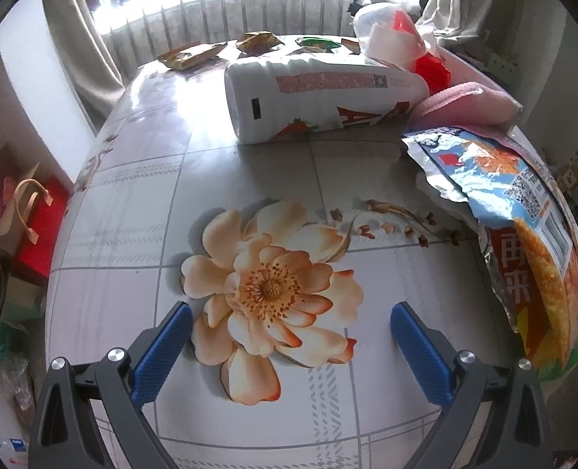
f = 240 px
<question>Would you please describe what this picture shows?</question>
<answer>A gripper with two padded fingers is held over a glossy, tile-patterned table with a large printed flower, with several colourful packages and other items lying towards the far and right sides.</answer>
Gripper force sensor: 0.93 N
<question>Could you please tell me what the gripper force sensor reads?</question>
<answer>0.93 N</answer>
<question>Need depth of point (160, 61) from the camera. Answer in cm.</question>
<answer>31.3</answer>
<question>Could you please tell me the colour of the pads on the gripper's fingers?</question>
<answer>Blue</answer>
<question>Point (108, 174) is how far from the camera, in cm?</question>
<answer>18.0</answer>
